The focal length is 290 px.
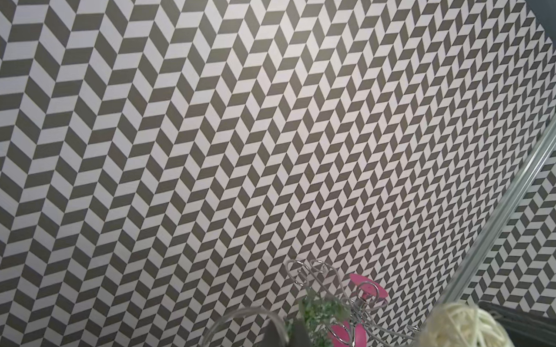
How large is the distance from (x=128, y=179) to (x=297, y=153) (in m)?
0.272

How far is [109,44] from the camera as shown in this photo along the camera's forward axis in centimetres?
34.0

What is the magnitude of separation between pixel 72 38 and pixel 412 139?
59.6 centimetres

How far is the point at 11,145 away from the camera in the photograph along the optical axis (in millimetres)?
339

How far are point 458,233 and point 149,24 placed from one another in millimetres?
856

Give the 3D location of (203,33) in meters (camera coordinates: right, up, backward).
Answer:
(-0.100, 0.177, -0.377)

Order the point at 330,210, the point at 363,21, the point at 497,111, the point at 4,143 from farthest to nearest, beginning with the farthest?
the point at 497,111 > the point at 330,210 > the point at 363,21 > the point at 4,143

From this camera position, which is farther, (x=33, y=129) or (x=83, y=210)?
(x=83, y=210)

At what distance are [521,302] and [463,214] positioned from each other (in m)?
0.241

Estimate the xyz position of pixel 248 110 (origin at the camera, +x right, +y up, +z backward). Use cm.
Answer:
(-4.6, 9.3, -44.6)

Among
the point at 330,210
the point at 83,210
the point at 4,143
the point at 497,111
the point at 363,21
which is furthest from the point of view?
the point at 497,111

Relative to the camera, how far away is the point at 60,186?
38.0 centimetres

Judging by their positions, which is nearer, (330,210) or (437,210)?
(330,210)

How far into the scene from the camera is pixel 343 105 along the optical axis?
20.13 inches

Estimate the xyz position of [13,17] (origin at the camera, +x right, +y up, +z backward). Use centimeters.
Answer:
(-28.9, 16.0, -29.4)

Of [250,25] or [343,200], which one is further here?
[343,200]

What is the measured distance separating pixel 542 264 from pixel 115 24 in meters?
1.013

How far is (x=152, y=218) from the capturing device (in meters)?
0.451

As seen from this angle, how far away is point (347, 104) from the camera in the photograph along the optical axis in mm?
513

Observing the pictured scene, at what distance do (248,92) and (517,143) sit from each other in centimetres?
72.7

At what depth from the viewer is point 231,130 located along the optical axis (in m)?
0.449

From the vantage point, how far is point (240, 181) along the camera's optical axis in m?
0.490

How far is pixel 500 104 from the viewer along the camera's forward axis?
679 millimetres
